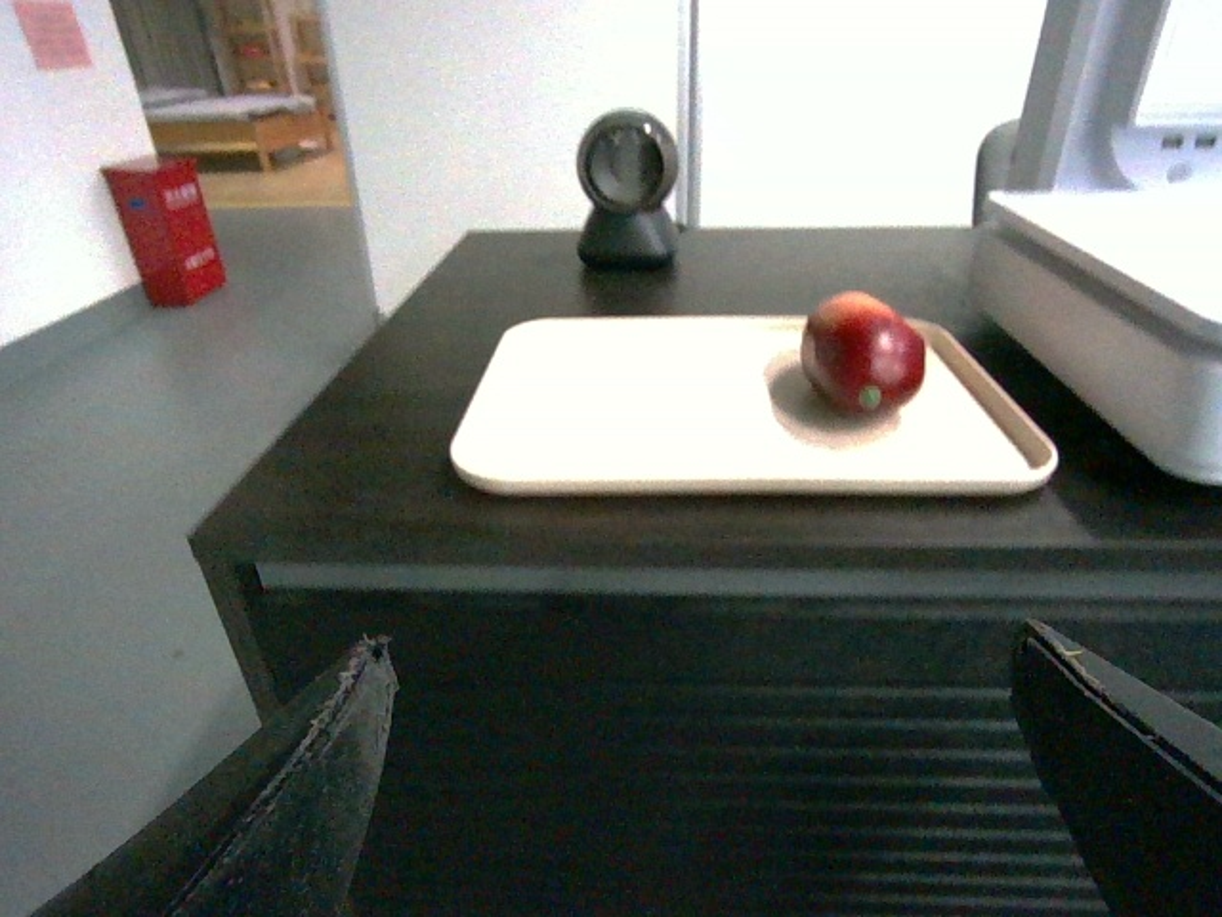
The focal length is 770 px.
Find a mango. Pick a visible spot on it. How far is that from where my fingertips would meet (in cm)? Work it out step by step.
Where the fingertips would meet: pixel (696, 649), depth: about 10.0 cm
Mango: pixel (862, 354), depth: about 41.2 cm
Forward = object depth - fingertip depth = 41.2 - 10.0 = 31.2 cm
Right of the fingertips: about 11.6 cm
Down from the fingertips: about -8.7 cm
Distance = sqrt(forward^2 + right^2 + down^2) = sqrt(31.2^2 + 11.6^2 + (-8.7)^2) = 34.4 cm
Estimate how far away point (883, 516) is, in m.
0.362
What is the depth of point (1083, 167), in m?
0.611
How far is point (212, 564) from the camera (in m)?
0.371
